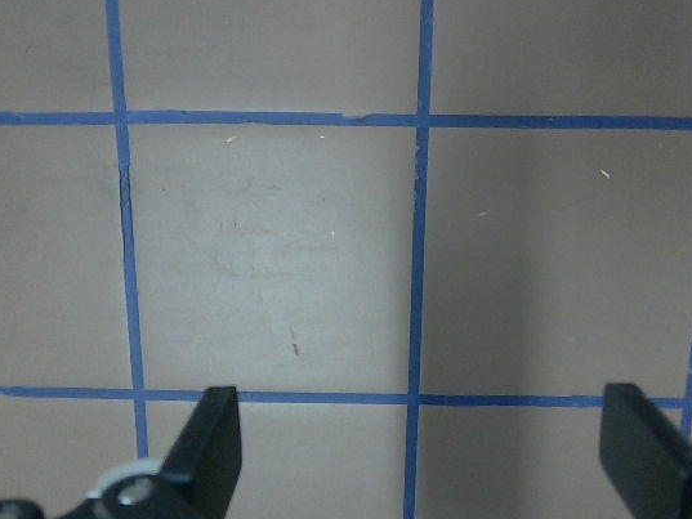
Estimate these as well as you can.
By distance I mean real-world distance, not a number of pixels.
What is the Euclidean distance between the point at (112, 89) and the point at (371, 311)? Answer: Approx. 10.8 inches
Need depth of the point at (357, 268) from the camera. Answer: Approx. 19.8 inches
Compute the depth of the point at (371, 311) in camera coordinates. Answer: Approx. 20.1 inches
